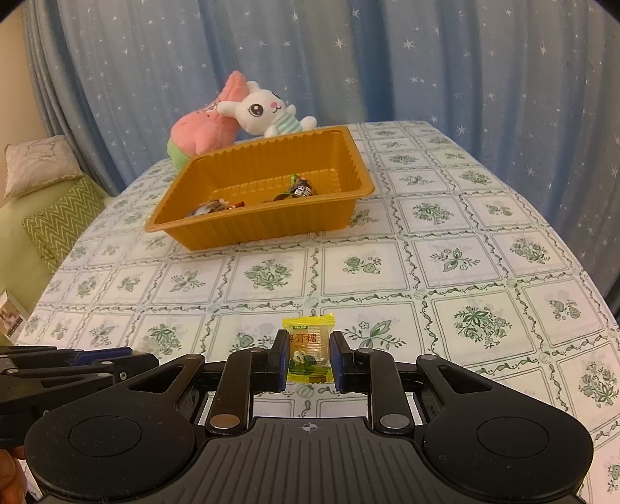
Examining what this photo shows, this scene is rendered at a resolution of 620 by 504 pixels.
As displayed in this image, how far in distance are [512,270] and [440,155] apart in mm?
301

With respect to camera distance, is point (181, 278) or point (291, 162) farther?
point (291, 162)

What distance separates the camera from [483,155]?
703mm

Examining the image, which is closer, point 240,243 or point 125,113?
point 240,243

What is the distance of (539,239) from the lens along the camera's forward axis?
273mm

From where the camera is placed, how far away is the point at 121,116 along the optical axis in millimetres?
938

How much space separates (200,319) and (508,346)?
286mm

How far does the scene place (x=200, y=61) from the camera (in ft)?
2.375

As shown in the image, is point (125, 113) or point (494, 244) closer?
point (494, 244)

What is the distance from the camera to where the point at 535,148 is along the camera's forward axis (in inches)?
23.09

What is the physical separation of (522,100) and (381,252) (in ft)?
2.319

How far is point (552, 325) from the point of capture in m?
0.191

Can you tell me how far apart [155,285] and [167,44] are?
89.4 centimetres

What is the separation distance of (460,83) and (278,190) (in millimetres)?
629

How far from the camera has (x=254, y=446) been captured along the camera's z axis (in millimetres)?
49

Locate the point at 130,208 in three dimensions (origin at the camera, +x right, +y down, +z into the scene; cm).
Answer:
(-37.7, -12.5, 51.7)

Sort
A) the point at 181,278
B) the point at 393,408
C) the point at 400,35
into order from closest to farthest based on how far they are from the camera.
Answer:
the point at 393,408, the point at 181,278, the point at 400,35

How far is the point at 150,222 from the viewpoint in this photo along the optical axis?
0.316 m

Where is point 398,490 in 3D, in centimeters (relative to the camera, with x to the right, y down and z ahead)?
(1.5, 3.8, 3.7)

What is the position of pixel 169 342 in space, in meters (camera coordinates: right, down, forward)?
(-0.138, 0.074, 0.256)

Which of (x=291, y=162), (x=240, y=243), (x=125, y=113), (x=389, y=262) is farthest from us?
(x=125, y=113)

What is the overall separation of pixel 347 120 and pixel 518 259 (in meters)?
0.592

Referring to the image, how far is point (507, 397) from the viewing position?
5.7 cm
